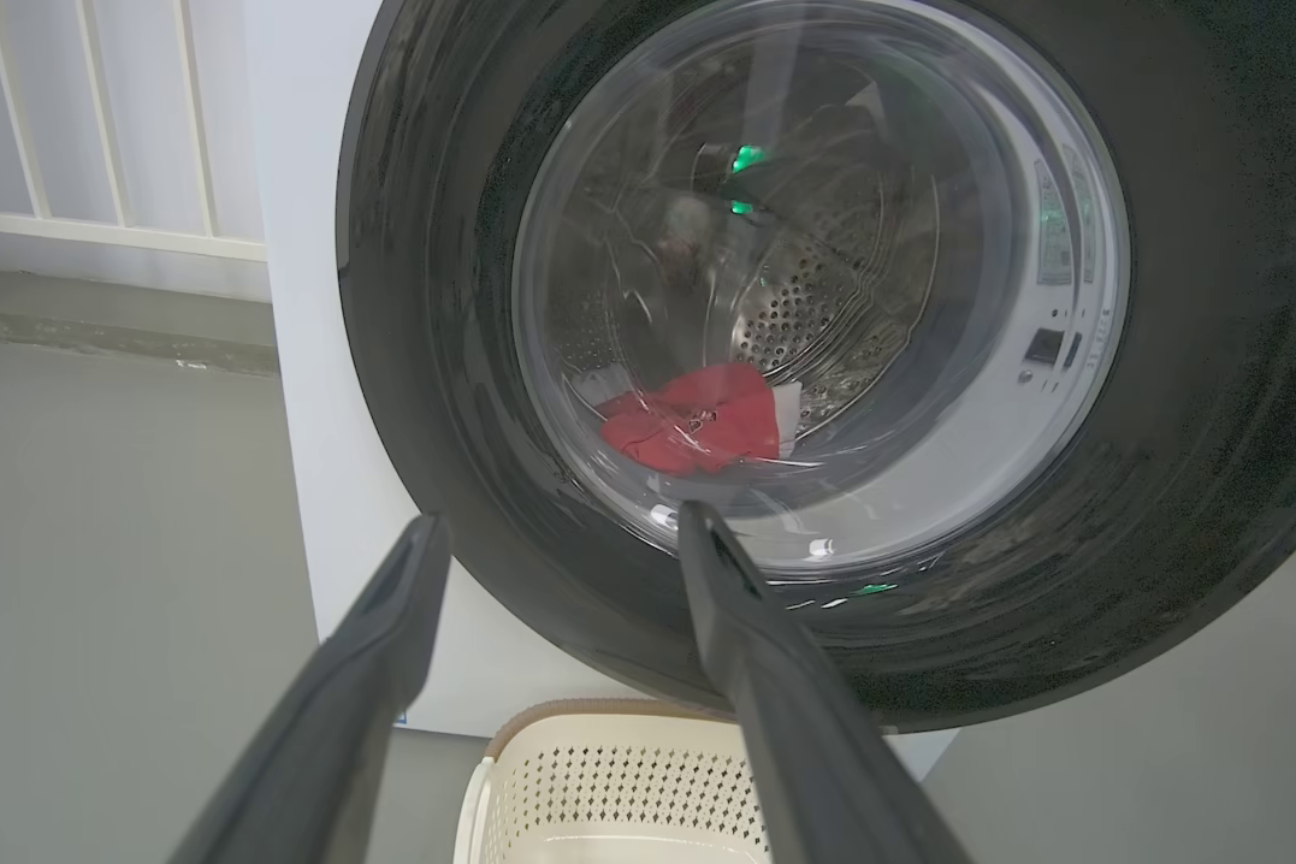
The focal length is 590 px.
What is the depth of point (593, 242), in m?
0.351
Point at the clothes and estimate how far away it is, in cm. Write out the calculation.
Pixel: (702, 420)
Opposite edges: (680, 377), (700, 469)
Size in pixels = √((700 - 680)² + (469 - 377)²) = 94 px
Actual size ≈ 6.7 cm
Distance from the camera = focal length · actual size / size in pixels = 590 · 6.7 / 94 = 42.1 cm
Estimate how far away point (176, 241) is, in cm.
95.0
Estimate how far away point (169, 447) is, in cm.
81.6
